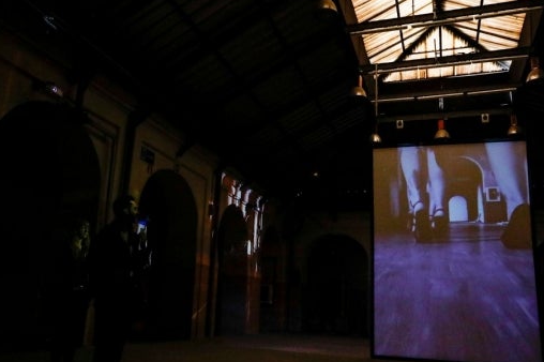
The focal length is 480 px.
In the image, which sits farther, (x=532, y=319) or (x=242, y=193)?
(x=242, y=193)

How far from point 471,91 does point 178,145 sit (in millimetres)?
7018

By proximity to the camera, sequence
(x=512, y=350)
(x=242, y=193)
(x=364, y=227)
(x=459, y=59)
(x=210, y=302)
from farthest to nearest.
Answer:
(x=364, y=227), (x=242, y=193), (x=210, y=302), (x=459, y=59), (x=512, y=350)

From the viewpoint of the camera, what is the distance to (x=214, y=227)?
1261 cm

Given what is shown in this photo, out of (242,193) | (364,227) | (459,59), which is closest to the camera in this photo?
(459,59)

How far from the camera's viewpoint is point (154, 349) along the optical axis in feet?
27.1

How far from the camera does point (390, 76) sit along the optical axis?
535 inches

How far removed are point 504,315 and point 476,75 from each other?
7.20 m

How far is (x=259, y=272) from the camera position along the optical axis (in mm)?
15604

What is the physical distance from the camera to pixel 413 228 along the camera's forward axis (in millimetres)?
8774

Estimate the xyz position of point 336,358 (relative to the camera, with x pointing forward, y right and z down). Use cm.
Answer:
(851, 113, 311)

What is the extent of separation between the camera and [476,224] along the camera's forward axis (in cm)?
841

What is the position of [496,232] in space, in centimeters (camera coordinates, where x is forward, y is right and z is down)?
(828, 375, 87)

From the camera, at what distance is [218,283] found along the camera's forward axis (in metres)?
13.0

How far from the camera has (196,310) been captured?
11.4 m

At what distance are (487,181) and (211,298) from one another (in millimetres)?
7043

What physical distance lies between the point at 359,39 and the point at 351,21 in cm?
108

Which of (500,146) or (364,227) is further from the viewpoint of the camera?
(364,227)

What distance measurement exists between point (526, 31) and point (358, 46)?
3.56 meters

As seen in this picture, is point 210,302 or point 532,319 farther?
point 210,302

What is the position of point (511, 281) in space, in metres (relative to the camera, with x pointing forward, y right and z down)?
(8.08, 3.89, 1.63)

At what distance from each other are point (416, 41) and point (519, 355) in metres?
8.30

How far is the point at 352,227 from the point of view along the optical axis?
18.7 metres
